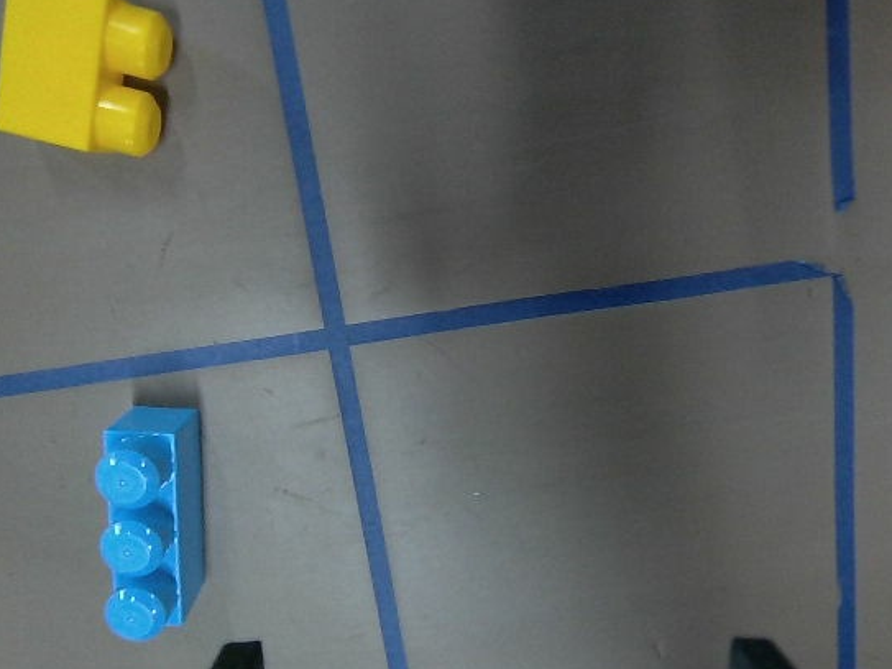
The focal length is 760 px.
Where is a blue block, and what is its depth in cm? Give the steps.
Pixel: (150, 470)
Opposite edges: (147, 408), (152, 636)
Size in the image = sqrt((152 - 147)^2 + (636 - 408)^2) = 228 px
Actual size ≈ 10.1 cm
Distance = focal length * actual size / size in the image = 760 * 10.1 / 228 = 33.7 cm
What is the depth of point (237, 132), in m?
0.33
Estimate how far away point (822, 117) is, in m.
0.34
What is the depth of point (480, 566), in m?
0.39
